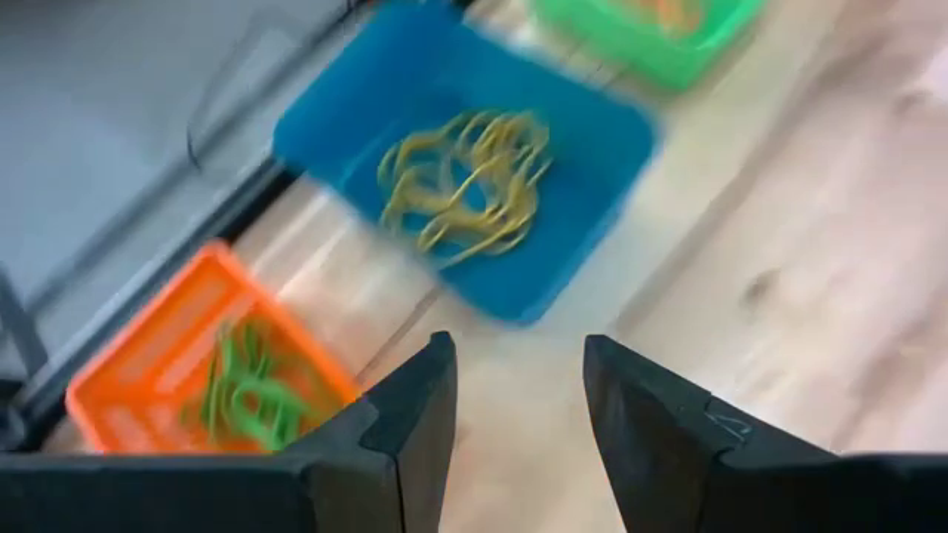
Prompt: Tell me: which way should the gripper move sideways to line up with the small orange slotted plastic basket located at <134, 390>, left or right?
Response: left

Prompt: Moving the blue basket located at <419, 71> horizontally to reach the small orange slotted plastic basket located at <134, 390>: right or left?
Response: left

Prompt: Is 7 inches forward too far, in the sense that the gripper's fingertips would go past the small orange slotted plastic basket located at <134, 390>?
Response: Yep.

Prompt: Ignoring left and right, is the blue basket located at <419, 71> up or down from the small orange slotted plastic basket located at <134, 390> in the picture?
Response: up

